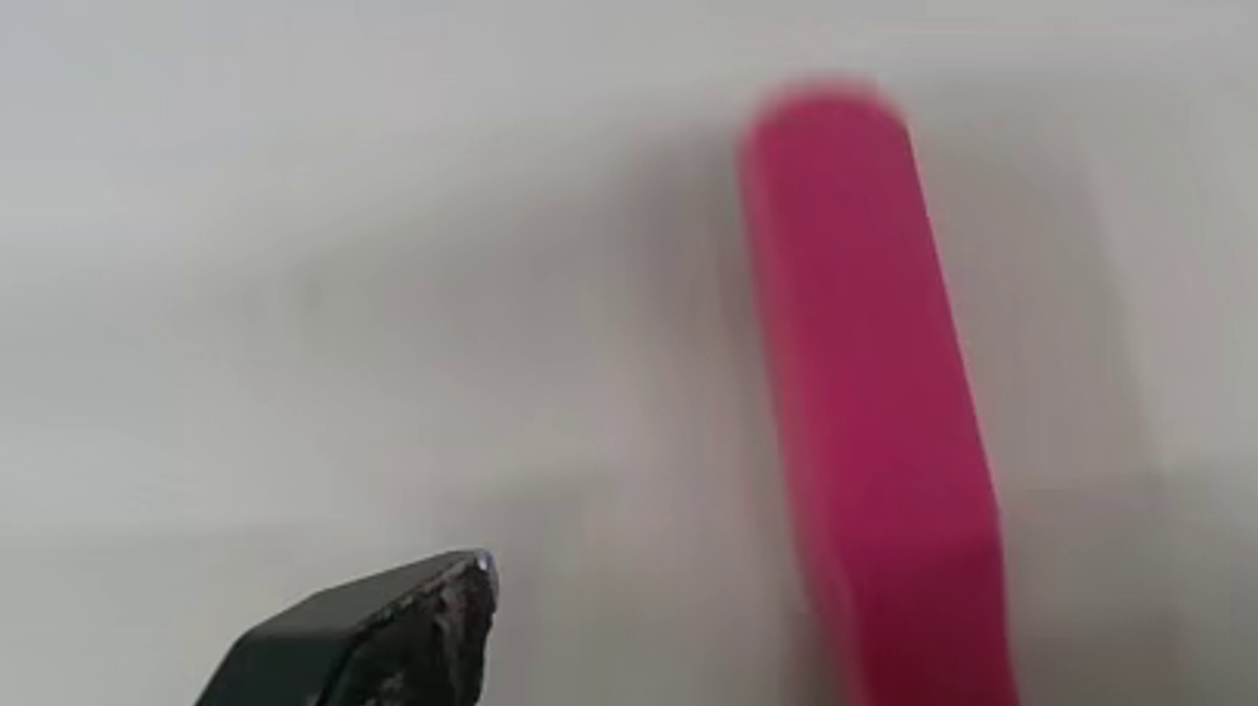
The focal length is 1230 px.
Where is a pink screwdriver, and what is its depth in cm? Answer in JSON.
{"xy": [872, 388], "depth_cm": 11.3}
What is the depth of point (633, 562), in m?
0.12
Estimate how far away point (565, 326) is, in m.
0.13
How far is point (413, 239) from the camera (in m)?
0.14
